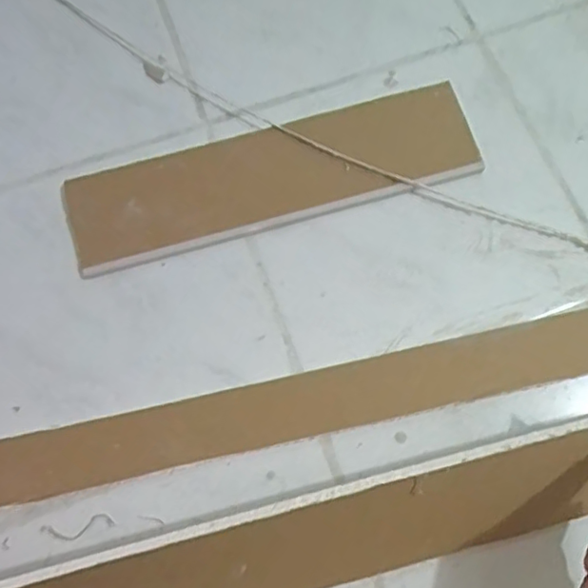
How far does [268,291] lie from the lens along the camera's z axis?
21.16 inches

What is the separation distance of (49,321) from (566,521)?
46.6cm

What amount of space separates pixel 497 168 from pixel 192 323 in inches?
12.75

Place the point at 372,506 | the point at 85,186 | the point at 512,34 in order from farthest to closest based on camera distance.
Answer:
the point at 512,34 → the point at 85,186 → the point at 372,506

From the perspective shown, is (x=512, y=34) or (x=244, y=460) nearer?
(x=244, y=460)

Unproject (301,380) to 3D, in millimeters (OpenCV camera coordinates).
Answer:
(6, 73, 505)

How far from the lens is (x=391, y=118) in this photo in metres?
0.588

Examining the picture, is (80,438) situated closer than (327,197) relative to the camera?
Yes

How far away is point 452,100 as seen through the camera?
0.591 m

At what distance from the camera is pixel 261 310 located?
533mm

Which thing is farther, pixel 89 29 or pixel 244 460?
pixel 89 29

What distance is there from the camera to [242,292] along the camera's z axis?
21.11 inches

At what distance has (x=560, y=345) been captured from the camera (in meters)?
0.520

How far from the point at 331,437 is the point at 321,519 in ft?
0.316

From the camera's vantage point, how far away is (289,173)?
1.851 ft

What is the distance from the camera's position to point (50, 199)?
1.853ft

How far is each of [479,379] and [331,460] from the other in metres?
0.144

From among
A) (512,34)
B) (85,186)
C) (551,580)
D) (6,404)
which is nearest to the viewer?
(551,580)

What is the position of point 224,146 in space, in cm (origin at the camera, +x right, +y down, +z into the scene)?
(-6.7, -14.2, 56.9)

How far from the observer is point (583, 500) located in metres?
0.459

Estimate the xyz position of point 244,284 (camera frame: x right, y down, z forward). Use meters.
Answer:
(-0.046, -0.009, 0.539)

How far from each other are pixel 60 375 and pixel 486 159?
0.442 metres

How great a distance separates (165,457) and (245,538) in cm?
11.3
